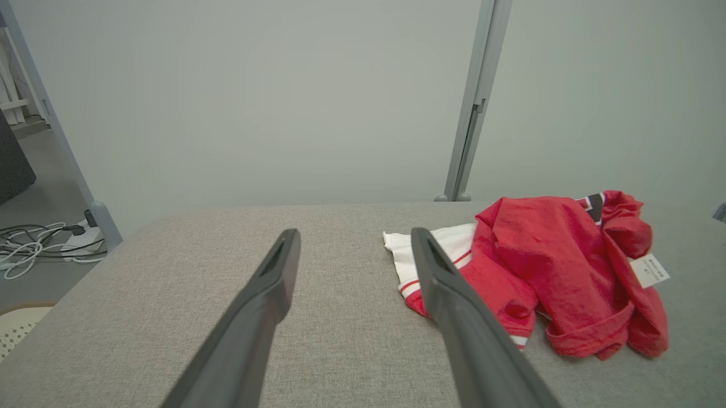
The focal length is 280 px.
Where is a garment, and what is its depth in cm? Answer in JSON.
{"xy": [553, 242], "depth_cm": 25.5}
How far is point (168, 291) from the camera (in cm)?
29.9
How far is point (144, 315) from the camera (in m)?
0.272
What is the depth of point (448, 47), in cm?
61.6
